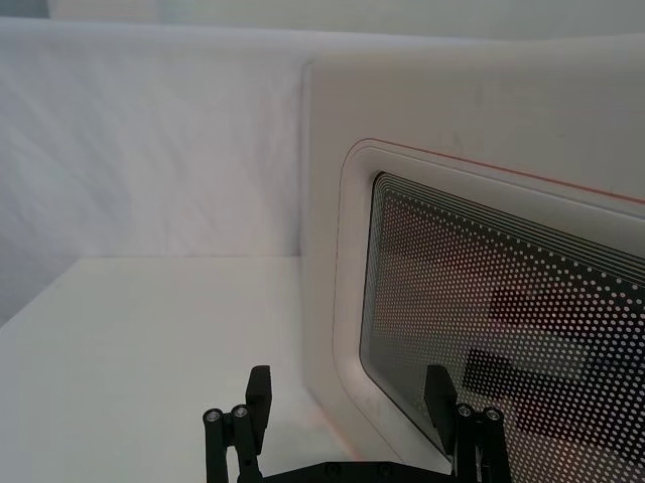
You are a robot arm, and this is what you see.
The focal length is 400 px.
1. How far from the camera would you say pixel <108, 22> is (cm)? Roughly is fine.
44 cm
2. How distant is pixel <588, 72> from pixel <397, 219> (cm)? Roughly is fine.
11 cm
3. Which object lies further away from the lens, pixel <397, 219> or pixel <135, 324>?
pixel <135, 324>
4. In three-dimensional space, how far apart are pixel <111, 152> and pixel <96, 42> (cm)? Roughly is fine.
12 cm
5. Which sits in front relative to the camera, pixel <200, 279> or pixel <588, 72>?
pixel <588, 72>
